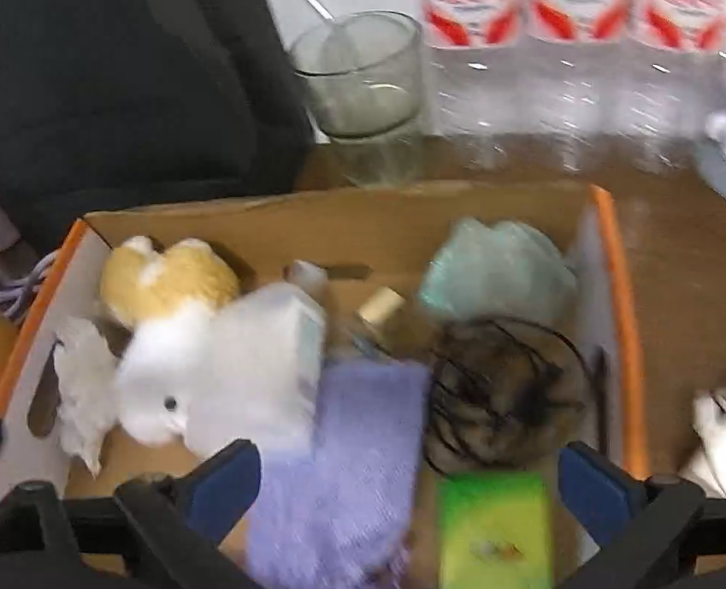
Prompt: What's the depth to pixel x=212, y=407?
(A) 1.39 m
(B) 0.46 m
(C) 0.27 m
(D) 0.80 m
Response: C

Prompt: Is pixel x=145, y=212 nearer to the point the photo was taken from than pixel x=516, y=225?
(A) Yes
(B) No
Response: B

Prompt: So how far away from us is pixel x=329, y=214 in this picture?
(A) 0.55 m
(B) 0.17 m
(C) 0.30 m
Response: C

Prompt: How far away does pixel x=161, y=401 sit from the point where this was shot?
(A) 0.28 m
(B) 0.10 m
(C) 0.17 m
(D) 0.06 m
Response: A

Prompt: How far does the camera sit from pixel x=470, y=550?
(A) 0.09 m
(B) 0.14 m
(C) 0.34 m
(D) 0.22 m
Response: D

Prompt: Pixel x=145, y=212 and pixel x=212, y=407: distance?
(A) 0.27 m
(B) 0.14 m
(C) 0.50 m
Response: B

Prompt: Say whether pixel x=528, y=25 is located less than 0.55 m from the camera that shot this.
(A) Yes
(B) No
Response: A

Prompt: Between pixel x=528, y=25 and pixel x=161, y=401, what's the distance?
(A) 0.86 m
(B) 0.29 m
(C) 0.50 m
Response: B

